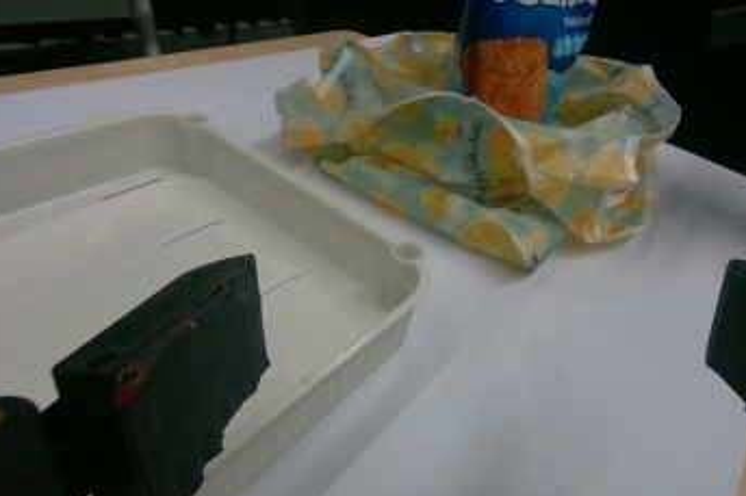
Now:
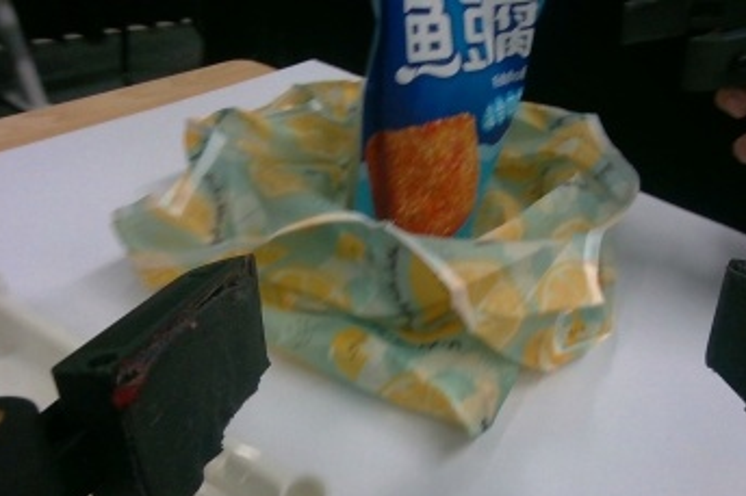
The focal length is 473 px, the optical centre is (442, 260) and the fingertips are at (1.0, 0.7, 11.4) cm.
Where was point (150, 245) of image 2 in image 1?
[300, 114]
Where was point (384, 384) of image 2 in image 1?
[460, 224]
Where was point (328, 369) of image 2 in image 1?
[419, 214]
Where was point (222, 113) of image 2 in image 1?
[348, 43]
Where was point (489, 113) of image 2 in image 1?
[558, 44]
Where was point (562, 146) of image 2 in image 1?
[618, 87]
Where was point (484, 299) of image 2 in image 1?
[543, 163]
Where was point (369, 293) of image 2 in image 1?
[454, 165]
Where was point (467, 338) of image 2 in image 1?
[526, 205]
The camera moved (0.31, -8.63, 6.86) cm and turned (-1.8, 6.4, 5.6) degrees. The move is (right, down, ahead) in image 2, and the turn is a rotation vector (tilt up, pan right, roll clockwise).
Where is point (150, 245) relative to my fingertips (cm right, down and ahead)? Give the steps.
Same point in image 1: (300, 114)
Lens distortion: small
With the camera's turn undone = (300, 114) rotated by (1.8, -6.4, -5.6) degrees = (223, 109)
Parallax in y = 109 − 245 = -136 px
Pixels from centre = 109 − 260 = -151 px
Depth = (focal length × move down − pixels from centre × move ahead) / parallax = (473 × (-8.63) − (-151) × 6.86) / (-136) = (-4081.99 − (-1035.86)) / (-136) = -3046.13 / (-136) = 22.4 cm
Right of the camera ≈ -14.0 cm
Down from the camera ≈ -0.7 cm
Offset = (right, down, depth) − fingertips = (-14.0, -0.7, 22.4) − (1.0, 0.7, 11.4) = (-15.0, -1.4, 11.0) cm
Between the fingers? no
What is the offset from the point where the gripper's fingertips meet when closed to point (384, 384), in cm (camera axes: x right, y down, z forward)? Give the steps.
Same point in image 1: (460, 224)
Lens distortion: small
With the camera's turn undone = (460, 224) rotated by (1.8, -6.4, -5.6) degrees = (403, 210)
Parallax in y = 210 − 384 = -174 px
Pixels from centre = 210 − 260 = -50 px
Depth = (focal length × move down − pixels from centre × move ahead) / parallax = (473 × (-8.63) − (-50) × 6.86) / (-174) = (-4081.99 − (-343)) / (-174) = -3738.99 / (-174) = 21.5 cm
Right of the camera = (x − centre x) × depth / focal length = (384 − 442) × 21.5 / 473 = -2.6 cm
Down from the camera = (y − centre y) × depth / focal length = (384 − 260) × 21.5 / 473 = 5.6 cm
Offset = (right, down, depth) − fingertips = (-2.6, 5.6, 21.5) − (1.0, 0.7, 11.4) = (-3.6, 4.9, 10.1) cm
Between the fingers? no
